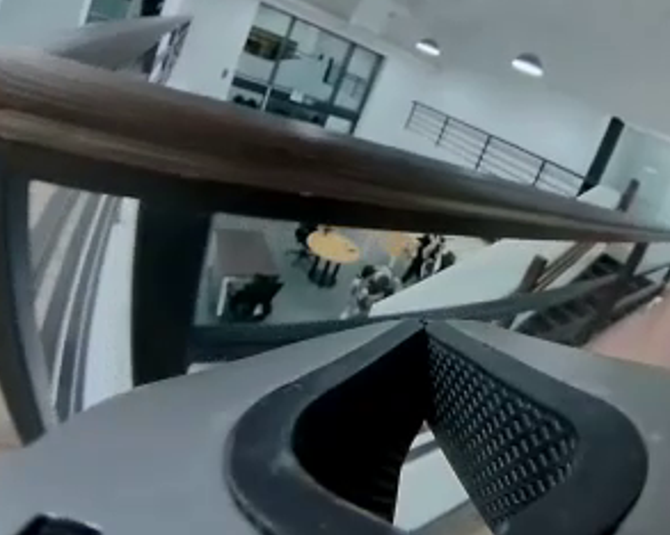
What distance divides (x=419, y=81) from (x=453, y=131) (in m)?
2.345

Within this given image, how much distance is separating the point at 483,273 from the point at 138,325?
12.946ft

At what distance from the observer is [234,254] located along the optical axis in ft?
19.044

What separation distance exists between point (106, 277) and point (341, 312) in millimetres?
5725

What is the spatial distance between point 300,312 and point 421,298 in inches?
137.71

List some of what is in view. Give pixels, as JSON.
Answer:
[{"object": "handrail", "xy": [248, 156]}]

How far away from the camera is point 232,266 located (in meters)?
5.507

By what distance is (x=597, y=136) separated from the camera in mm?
5132

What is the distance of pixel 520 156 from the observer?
663.4cm

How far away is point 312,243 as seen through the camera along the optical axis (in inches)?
273.85

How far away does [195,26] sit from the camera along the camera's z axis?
21.188ft

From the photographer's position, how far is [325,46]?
8.049m

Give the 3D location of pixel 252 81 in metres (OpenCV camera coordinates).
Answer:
(-2.299, -4.564, 7.995)

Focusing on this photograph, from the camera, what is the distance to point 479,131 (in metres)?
7.506

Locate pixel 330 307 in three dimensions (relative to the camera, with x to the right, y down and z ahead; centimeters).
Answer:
(-9.2, 76.9, 693.4)
